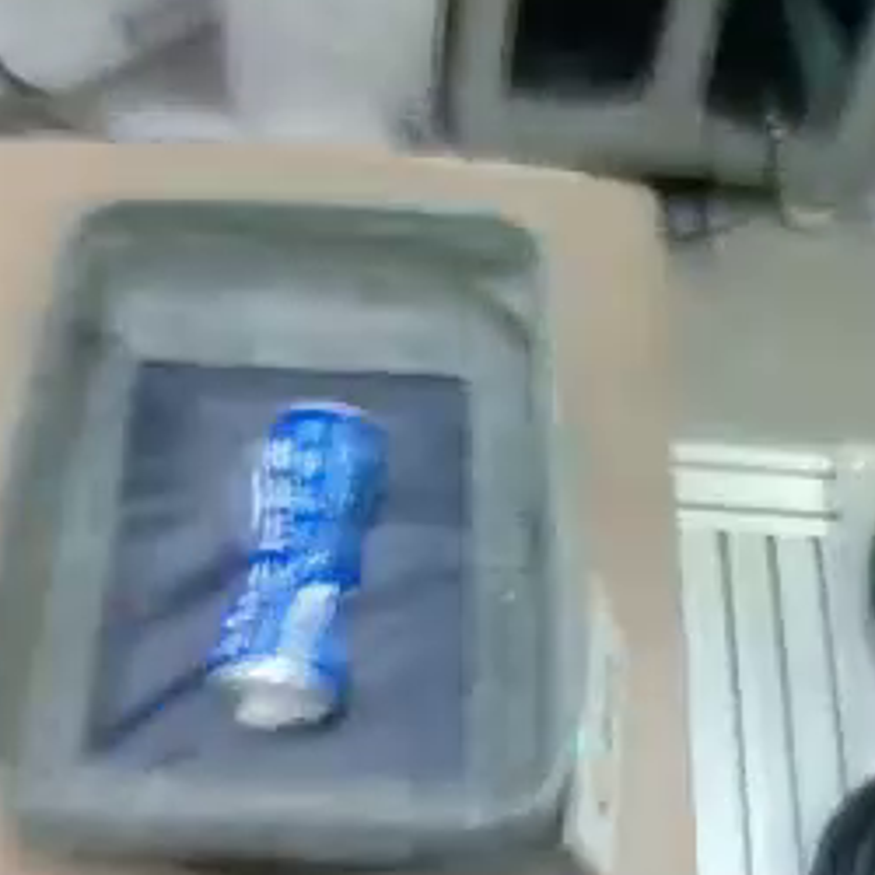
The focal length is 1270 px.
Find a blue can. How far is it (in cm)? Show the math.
Pixel: (320, 470)
Edge pixels: (250, 557), (357, 576)
Apparent size = √((357 - 250)² + (576 - 557)²) = 109 px
Physical size ≈ 4.4 cm
Depth = focal length × physical size / apparent size = 1270 × 4.4 / 109 = 51.3 cm
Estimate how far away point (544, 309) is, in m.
0.55
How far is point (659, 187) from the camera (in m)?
1.82
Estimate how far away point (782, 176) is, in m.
1.81
